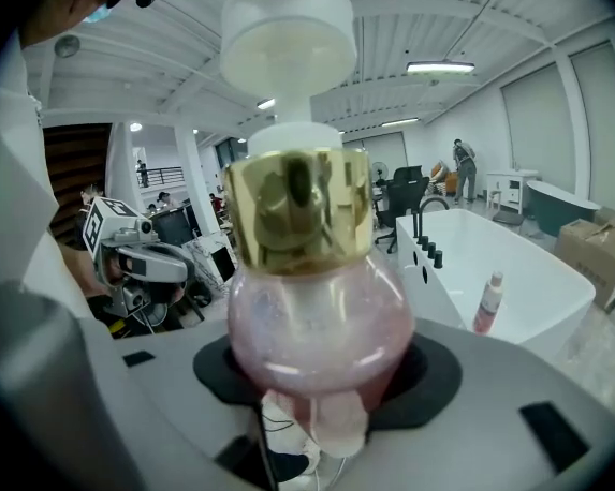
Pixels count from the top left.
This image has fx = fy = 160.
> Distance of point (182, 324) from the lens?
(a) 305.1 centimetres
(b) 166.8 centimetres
(b)
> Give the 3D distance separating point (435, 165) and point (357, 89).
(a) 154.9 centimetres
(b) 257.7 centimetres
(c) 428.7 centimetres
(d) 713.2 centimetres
(c)
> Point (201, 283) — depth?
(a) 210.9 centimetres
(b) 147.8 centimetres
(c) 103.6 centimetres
(a)
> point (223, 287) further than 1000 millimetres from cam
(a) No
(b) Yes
(b)
